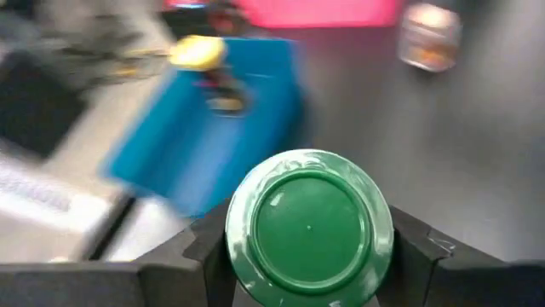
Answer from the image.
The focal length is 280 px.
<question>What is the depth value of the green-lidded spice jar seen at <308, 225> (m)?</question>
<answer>Looks like 0.073 m.</answer>
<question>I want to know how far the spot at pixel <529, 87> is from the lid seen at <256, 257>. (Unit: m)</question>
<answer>I'd say 0.361 m.</answer>
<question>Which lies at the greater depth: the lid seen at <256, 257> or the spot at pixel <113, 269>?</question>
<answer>I think the lid seen at <256, 257>.</answer>
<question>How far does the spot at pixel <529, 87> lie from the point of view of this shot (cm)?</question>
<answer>Depth: 28.7 cm.</answer>
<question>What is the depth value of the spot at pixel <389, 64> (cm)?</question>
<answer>Close to 36.7 cm.</answer>
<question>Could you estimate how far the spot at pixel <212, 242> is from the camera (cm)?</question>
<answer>Roughly 6.8 cm from the viewpoint.</answer>
